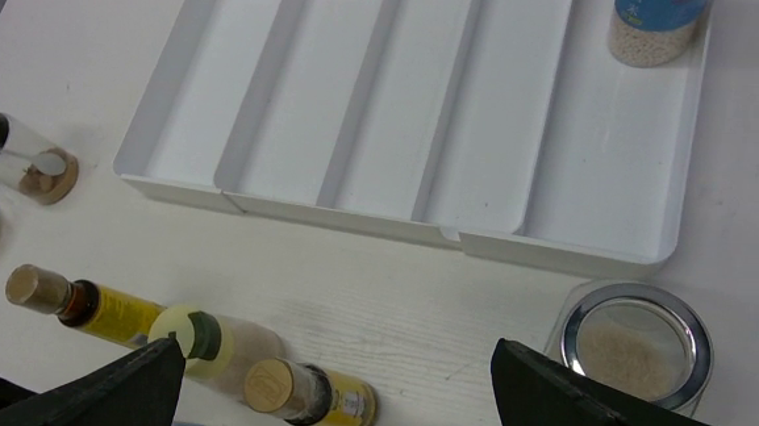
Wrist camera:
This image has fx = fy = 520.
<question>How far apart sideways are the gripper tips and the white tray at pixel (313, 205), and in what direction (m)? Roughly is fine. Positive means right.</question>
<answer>-0.02</answer>
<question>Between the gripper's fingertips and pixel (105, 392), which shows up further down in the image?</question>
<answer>pixel (105, 392)</answer>
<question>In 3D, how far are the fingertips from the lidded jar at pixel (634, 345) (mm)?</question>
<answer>279</answer>
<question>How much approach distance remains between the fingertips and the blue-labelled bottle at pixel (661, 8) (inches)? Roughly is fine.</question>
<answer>11</answer>
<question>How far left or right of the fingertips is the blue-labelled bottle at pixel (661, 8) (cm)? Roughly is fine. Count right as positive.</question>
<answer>22</answer>
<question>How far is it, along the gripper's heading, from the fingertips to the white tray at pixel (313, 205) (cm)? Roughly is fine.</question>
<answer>23</answer>
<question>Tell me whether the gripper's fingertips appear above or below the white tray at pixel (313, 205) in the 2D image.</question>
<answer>below</answer>
